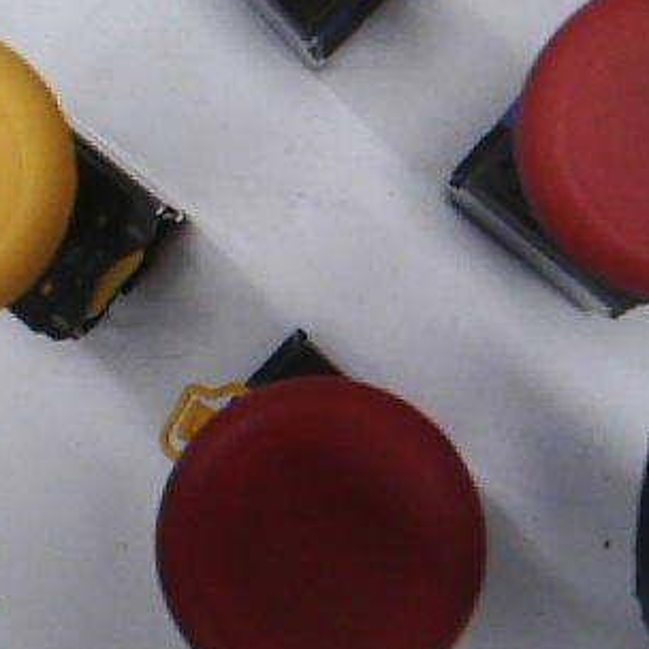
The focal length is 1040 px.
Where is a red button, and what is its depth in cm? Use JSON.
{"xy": [319, 534], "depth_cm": 12.1}
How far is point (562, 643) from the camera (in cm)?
19.1
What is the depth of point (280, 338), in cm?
19.7
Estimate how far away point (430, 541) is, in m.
0.12
